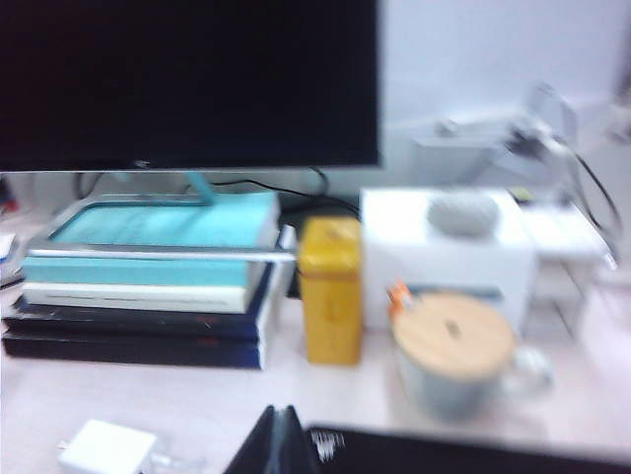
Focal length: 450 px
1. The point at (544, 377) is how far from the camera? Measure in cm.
About 38.2 cm
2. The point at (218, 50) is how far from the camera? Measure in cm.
About 43.1 cm
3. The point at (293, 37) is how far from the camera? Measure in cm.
About 41.9 cm
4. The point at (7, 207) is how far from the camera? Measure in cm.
About 84.3 cm
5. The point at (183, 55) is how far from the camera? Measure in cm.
About 43.7 cm
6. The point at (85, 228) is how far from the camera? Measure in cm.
About 56.0 cm
